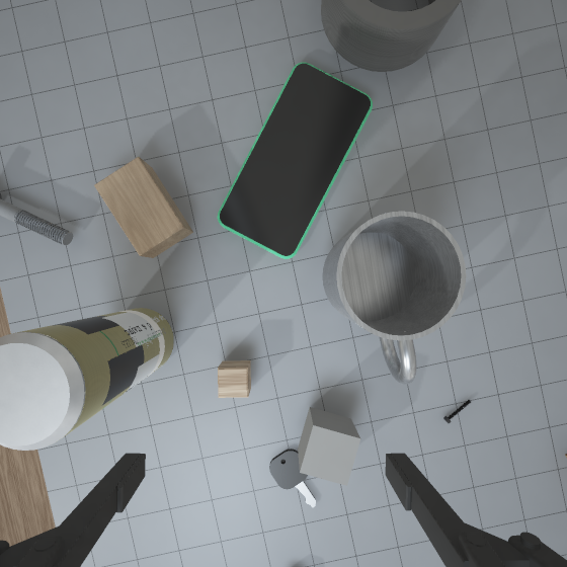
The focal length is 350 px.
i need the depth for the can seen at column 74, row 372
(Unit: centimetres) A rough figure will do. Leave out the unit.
15
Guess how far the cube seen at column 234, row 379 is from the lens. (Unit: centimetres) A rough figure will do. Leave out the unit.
26
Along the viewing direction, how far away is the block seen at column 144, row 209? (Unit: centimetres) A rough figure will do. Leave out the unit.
25
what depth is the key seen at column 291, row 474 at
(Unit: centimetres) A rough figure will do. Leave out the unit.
28
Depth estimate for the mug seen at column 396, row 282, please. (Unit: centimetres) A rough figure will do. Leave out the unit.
28
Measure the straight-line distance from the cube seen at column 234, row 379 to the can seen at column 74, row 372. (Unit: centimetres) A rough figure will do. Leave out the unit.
13
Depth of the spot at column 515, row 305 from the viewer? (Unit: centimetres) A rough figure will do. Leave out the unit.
28
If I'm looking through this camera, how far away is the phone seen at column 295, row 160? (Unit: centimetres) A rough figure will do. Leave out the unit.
27
